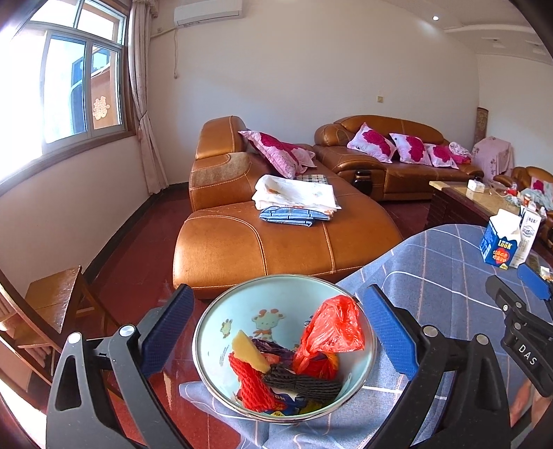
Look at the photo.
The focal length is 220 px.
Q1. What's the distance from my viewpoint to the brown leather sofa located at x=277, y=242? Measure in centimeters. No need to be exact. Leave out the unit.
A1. 81

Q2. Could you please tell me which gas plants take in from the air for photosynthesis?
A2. Carbon dioxide

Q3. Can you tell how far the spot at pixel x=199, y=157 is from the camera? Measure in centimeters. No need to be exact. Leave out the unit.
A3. 118

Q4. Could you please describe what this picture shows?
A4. The picture shows a living room with brown leather sofas, pink and white cushions, a bright window on the left, and a checked cloth in the foreground next to a basin holding various colourful items, with black gripper parts at the edges.

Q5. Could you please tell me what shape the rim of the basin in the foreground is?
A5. The rim of the basin is round.

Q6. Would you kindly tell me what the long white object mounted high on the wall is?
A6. It is an air conditioner unit.

